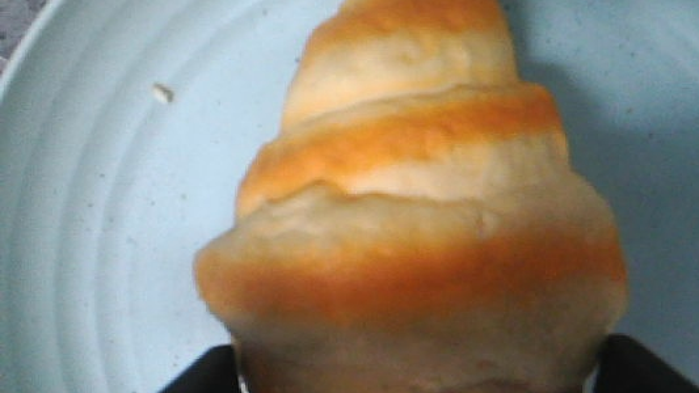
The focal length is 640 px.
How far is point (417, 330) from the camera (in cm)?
10.4
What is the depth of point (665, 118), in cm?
14.7
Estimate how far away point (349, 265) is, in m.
0.10
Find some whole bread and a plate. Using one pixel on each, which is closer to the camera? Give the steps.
Whole bread: pixel (415, 280), depth ≈ 10.5 cm
Plate: pixel (679, 34), depth ≈ 14.2 cm
Compare the depths: 10.5 < 14.2
Answer: whole bread
